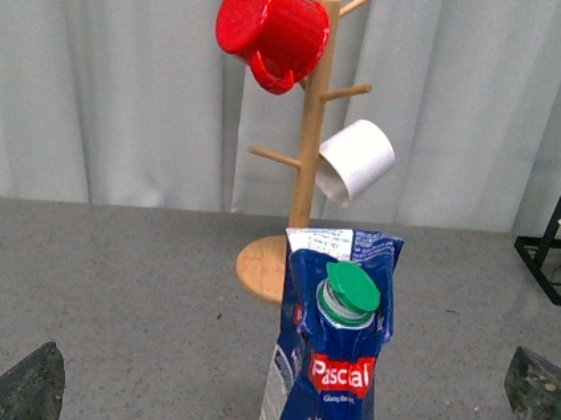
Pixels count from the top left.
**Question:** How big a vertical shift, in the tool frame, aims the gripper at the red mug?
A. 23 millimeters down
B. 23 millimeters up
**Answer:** B. 23 millimeters up

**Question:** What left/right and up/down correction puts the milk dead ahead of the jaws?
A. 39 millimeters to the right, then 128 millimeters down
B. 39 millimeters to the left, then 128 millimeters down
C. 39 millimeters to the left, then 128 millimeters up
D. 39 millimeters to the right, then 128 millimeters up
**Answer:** A. 39 millimeters to the right, then 128 millimeters down

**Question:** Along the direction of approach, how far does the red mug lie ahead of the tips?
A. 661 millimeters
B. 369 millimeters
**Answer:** B. 369 millimeters

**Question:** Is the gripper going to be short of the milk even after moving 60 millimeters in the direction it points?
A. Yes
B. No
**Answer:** A. Yes

